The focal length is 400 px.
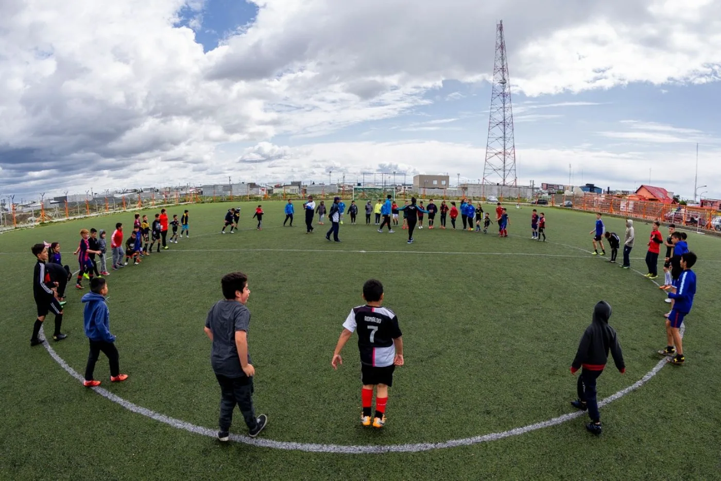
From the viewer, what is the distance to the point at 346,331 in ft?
14.8

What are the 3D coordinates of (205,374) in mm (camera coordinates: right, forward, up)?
(-2424, 6230, -2089)

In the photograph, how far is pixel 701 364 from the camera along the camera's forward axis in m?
6.67

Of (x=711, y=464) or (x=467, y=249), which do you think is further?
(x=467, y=249)

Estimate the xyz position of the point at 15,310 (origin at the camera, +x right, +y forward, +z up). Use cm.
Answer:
(-839, 968, -170)

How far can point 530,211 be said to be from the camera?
41938mm

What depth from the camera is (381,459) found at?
438cm

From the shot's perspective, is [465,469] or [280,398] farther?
[280,398]

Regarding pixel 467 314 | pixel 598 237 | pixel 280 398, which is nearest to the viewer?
pixel 280 398

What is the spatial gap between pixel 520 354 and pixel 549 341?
984 millimetres

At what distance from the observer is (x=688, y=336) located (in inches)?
312

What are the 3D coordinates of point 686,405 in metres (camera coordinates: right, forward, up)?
(4.45, 5.43, -2.26)

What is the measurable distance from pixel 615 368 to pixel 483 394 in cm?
251

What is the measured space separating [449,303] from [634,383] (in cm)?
422

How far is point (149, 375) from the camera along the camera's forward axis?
6.22m

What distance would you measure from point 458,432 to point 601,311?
7.27 ft

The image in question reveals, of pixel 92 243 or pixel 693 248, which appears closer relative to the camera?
pixel 92 243

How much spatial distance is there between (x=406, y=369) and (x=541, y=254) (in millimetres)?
12025

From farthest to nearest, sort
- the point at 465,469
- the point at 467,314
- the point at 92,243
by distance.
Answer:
the point at 92,243 → the point at 467,314 → the point at 465,469

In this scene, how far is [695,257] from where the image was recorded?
6426 millimetres

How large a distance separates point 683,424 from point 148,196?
210 feet

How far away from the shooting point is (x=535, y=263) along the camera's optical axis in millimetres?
14453

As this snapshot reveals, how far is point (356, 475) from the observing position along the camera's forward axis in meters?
4.14
